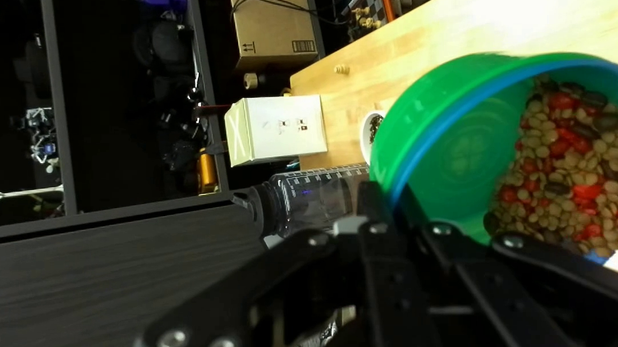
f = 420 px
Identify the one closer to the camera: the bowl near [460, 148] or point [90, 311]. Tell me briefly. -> The closer one is the bowl near [460, 148].
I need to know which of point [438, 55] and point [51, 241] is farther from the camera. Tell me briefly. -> My answer is point [51, 241].
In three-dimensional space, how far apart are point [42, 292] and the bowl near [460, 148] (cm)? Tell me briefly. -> Around 109.0 cm, point to point.
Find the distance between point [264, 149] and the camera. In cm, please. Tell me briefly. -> I'd say 77.4 cm.
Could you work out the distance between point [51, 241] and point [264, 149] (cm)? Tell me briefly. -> Best guess: 62.6 cm.
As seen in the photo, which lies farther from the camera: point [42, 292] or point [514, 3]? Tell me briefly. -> That's point [42, 292].
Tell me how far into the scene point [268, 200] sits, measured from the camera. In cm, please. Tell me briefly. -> It's 56.5 cm away.
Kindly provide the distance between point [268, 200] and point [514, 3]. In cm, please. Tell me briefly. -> 36.3 cm or so.
